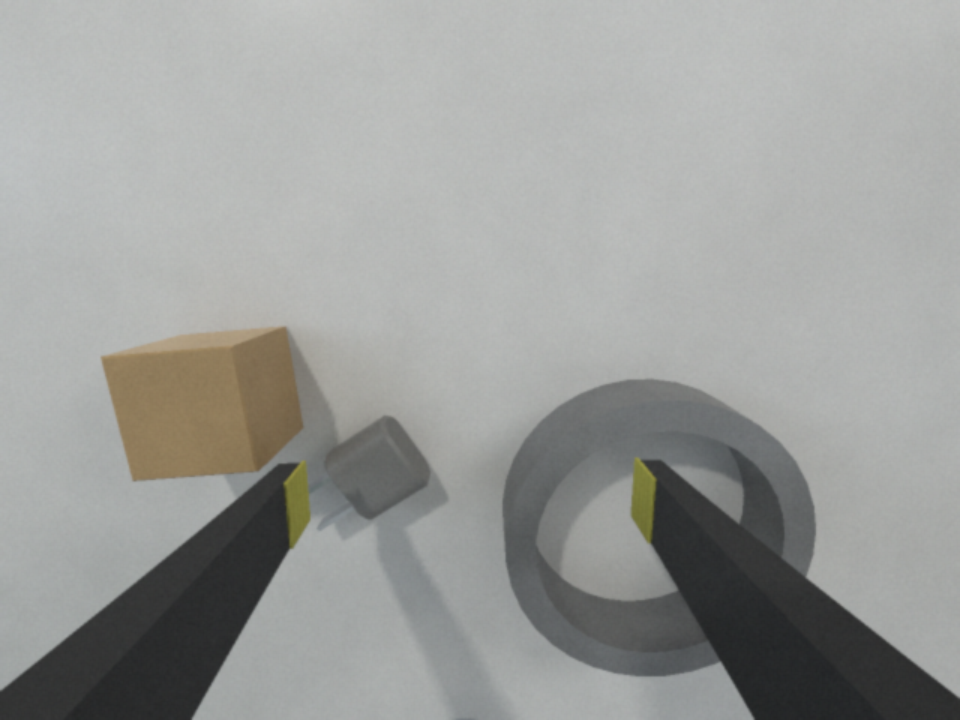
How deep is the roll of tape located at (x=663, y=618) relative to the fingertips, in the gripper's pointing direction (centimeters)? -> 2.3
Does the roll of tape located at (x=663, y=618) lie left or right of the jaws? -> right
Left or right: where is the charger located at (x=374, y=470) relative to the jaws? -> left
